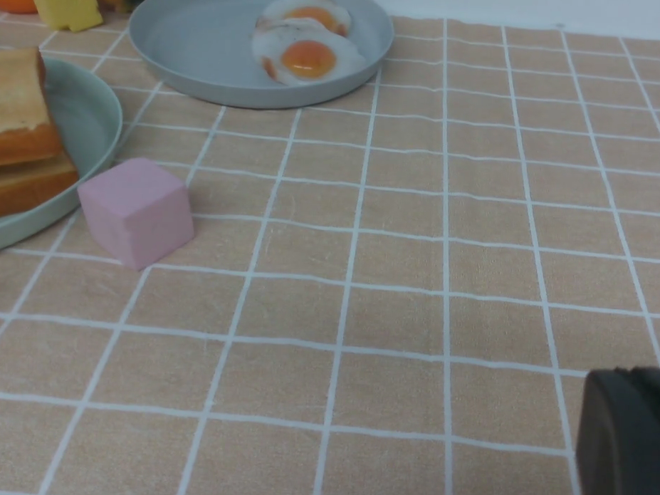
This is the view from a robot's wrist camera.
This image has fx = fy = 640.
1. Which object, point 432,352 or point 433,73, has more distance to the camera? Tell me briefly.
Probably point 433,73.
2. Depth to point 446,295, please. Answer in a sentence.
The camera is 30.7 cm from point 446,295.
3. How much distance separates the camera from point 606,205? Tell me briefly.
Estimated at 36.2 cm.
